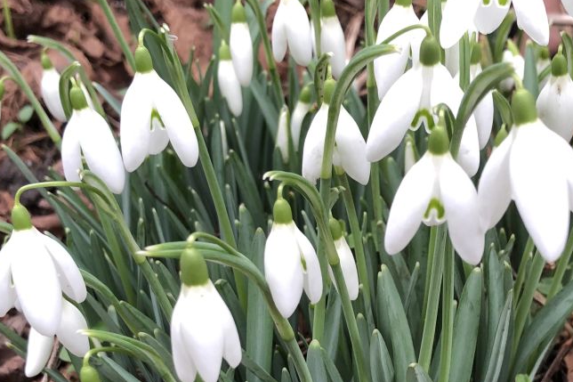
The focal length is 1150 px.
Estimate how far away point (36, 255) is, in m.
0.303
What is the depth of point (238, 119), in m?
0.468
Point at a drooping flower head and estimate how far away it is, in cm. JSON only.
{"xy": [201, 325], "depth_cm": 28.3}
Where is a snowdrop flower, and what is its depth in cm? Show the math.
Location: (536, 180)
Edges: (514, 94), (555, 258)
Size in pixels = √((555 - 514)² + (258 - 94)²) = 169 px
Real size ≈ 3.9 cm
Distance from the camera = focal length · real size / size in pixels = 1150 · 3.9 / 169 = 26.5 cm
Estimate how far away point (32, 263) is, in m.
0.302
